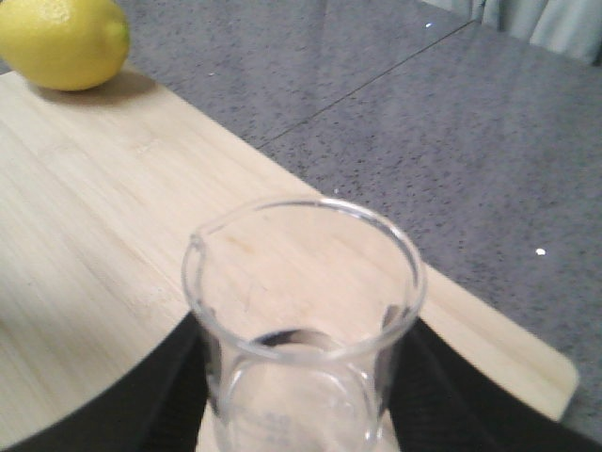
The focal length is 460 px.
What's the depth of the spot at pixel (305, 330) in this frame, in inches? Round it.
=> 6 inches from the camera.
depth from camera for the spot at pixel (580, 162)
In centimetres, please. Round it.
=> Somewhere near 32 centimetres.
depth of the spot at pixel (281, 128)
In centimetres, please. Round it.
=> About 32 centimetres from the camera.
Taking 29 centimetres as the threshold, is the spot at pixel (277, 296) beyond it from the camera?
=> no
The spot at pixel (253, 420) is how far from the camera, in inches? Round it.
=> About 4 inches from the camera.
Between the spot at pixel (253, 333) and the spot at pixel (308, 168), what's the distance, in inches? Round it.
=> It's about 7 inches.
